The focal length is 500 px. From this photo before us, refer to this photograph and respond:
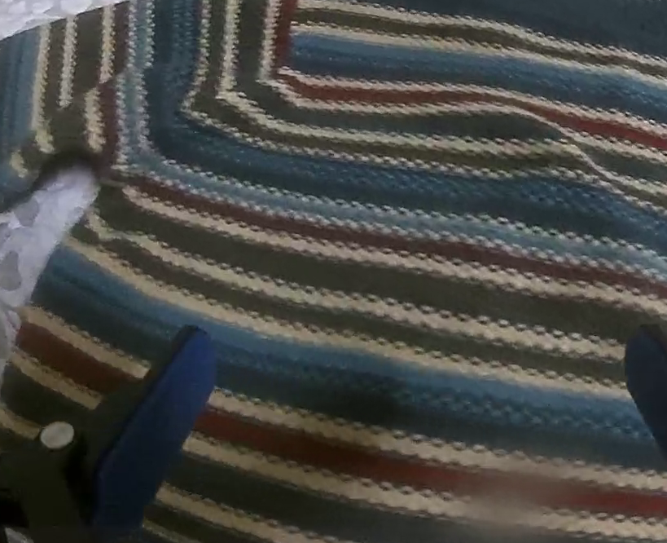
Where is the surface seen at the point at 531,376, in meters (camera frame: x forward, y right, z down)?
(0.183, 0.075, 0.043)

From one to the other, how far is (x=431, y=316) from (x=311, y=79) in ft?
0.576

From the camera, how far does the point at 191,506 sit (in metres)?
0.184

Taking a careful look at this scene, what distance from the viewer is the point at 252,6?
300 millimetres

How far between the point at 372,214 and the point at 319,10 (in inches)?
6.28

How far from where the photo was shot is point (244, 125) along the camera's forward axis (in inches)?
10.85

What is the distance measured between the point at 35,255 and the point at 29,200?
3.5 centimetres

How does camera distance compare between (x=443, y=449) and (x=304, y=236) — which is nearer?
(x=443, y=449)

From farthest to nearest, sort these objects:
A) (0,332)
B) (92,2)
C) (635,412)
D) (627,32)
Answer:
(92,2)
(627,32)
(0,332)
(635,412)

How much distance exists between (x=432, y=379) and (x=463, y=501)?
0.050 m

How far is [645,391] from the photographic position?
9.8cm

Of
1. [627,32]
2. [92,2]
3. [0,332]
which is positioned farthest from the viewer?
[92,2]

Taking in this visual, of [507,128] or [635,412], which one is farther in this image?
[507,128]

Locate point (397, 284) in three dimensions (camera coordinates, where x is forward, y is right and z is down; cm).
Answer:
(21.4, 2.7, 0.5)

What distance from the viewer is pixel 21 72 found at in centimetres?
27.0

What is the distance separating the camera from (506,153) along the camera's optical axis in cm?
23.0

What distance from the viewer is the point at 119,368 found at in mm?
215

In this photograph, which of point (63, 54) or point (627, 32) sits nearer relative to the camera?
point (627, 32)

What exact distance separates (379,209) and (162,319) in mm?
115

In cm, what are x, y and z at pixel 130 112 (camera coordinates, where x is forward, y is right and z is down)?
(22.6, -10.3, -7.4)

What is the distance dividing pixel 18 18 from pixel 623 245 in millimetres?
445

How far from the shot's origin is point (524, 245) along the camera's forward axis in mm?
207

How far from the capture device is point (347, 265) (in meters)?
0.224
